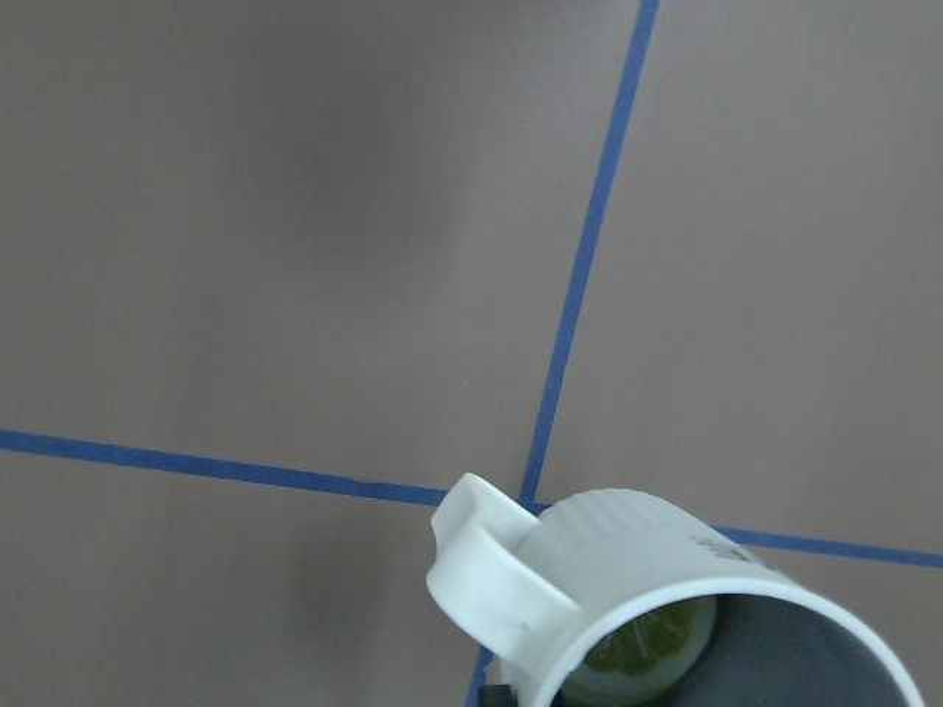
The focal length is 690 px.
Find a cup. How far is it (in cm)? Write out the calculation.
Pixel: (557, 588)
Opposite edges: (427, 583), (867, 626)
Size in pixels = √((867 − 427)² + (626 − 583)²) = 442 px
True size ≈ 10.2 cm
Distance = focal length × true size ÷ size in pixels = 690 × 10.2 ÷ 442 = 15.9 cm
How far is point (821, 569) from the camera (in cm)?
45.5
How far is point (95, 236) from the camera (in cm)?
31.9
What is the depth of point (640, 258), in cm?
38.4
